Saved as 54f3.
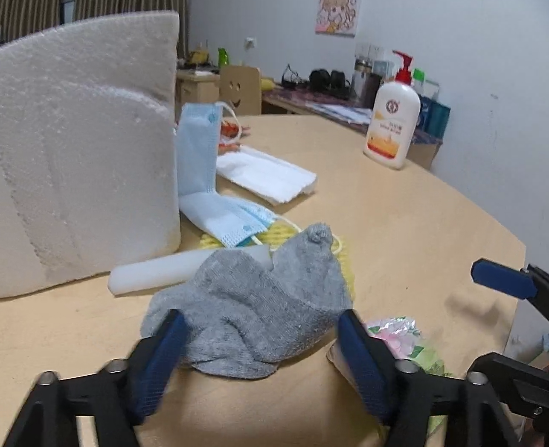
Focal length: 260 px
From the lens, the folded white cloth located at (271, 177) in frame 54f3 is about 26.9 cm away.
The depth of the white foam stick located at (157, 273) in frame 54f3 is 14.9 cm.
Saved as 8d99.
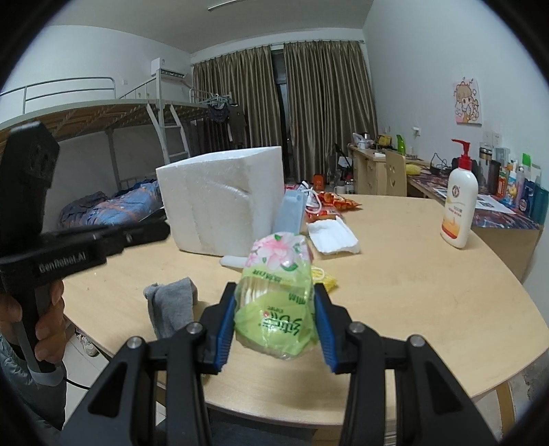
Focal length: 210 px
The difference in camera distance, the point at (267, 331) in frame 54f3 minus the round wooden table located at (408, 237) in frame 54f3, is -13.1 cm.
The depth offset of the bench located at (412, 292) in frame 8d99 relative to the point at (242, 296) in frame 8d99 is 12.0 cm.
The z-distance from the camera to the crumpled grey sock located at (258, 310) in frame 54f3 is 12.0 cm.
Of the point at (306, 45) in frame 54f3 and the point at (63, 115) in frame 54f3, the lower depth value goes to the point at (63, 115) in frame 54f3.
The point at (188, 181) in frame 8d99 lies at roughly 29.1 cm from the camera.
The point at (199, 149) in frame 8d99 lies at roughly 379.5 cm from the camera.
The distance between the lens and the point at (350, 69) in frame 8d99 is 260.9 cm.
